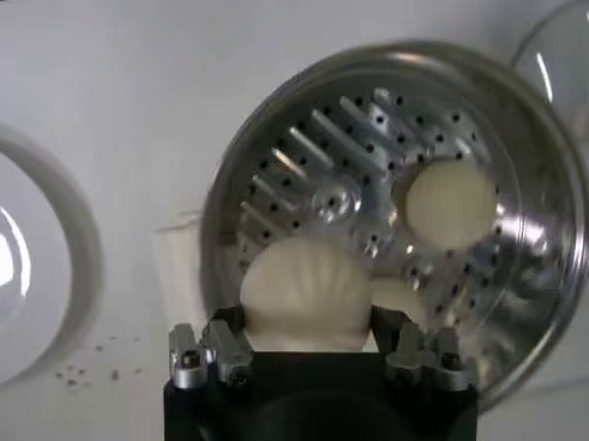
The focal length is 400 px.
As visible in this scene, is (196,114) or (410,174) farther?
(196,114)

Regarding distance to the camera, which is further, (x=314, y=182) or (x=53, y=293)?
(x=53, y=293)

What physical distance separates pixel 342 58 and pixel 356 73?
63 mm

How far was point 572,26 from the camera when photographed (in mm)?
502

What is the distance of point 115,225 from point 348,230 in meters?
0.290

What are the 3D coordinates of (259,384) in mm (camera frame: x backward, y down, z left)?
(-148, 61, 13)

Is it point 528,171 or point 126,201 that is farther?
point 126,201

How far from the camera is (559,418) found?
0.594m

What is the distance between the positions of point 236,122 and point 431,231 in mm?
263

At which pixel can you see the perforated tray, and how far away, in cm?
(355, 144), 34.2 cm

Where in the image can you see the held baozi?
[305,294]

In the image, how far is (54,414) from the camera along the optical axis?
50.5 centimetres

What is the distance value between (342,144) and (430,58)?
0.315 ft

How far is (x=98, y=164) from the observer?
461 mm

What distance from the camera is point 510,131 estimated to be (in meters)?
0.334

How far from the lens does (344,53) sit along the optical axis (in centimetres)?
26.1

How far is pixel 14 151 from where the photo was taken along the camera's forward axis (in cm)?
44.7

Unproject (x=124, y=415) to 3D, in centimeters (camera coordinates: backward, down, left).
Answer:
(-51.7, 25.8, 22.6)

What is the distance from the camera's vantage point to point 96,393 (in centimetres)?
50.7
